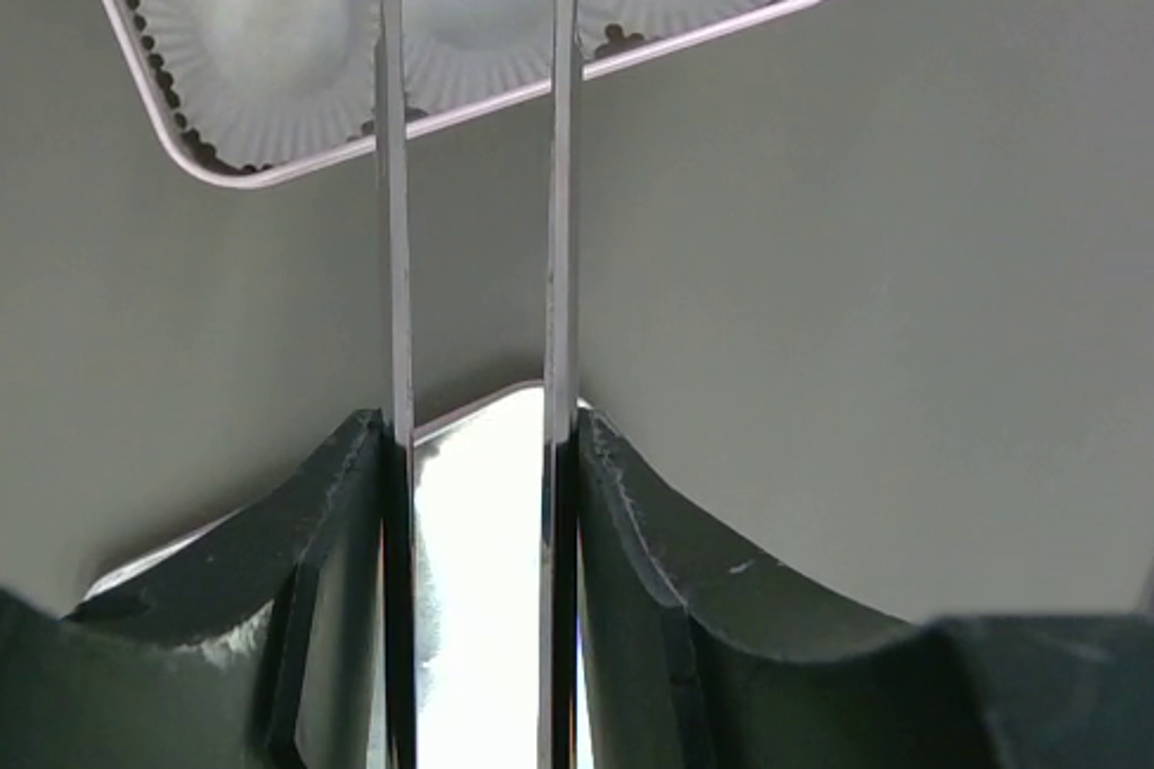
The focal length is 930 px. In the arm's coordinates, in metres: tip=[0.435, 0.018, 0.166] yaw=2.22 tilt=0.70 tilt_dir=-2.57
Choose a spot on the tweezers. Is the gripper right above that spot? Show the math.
Tweezers: at (400, 318)
Going straight down, the gripper lands at: (457, 296)
Gap right in the picture ≈ -0.018 m
Gap up in the picture ≈ -0.007 m
Picture right, in the arm's axes = (cos(yaw), sin(yaw)) = (cos(2.22), sin(2.22)) = (-0.605, 0.797)
Picture up, in the arm's axes = (-sin(yaw), cos(yaw)) = (-0.797, -0.605)
Move = gap right · picture right + gap up · picture up = -0.018 · (-0.605, 0.797) + (-0.007) · (-0.797, -0.605) = (0.016, -0.010) m
Target = tip + move = (0.435, 0.018) + (0.016, -0.010) = (0.451, 0.008) m
Length of the move = √(0.016² + (-0.010)²) = 0.019 m
Lined up (within 0.02 m)? 0.019 < 0.02, so yes
